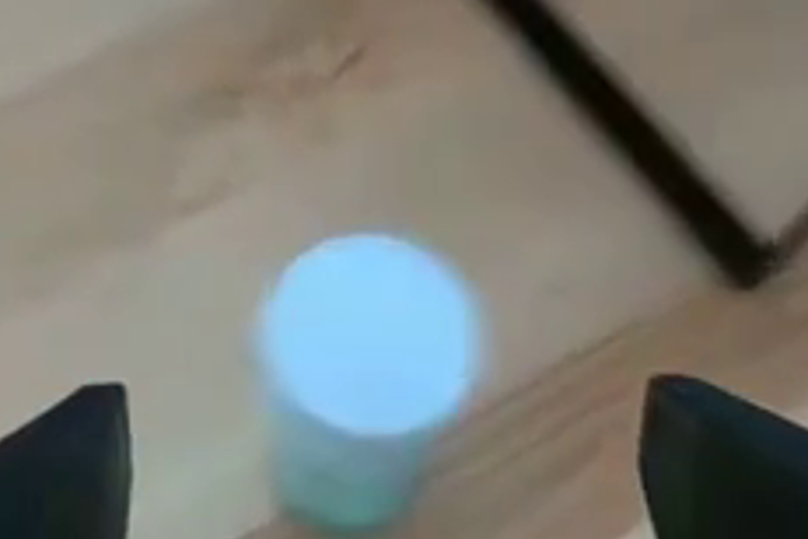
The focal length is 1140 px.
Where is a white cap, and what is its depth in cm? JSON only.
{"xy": [365, 327], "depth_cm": 14.4}
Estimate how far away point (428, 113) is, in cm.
23.2
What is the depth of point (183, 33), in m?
0.240
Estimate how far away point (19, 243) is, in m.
0.218
